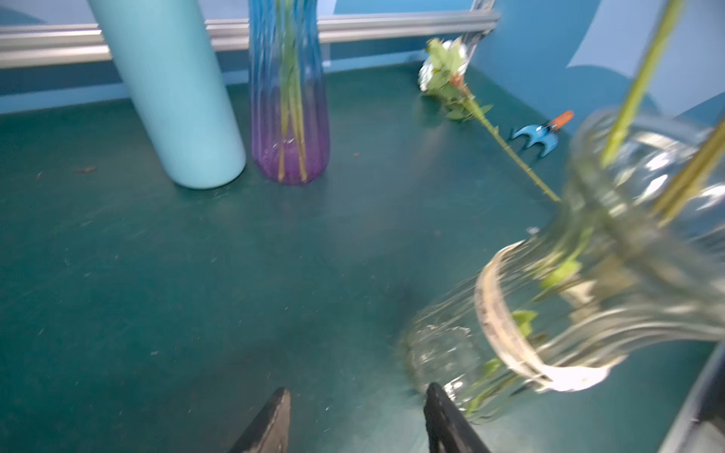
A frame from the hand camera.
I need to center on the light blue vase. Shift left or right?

left

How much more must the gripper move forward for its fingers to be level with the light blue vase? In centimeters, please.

around 20.3 centimeters

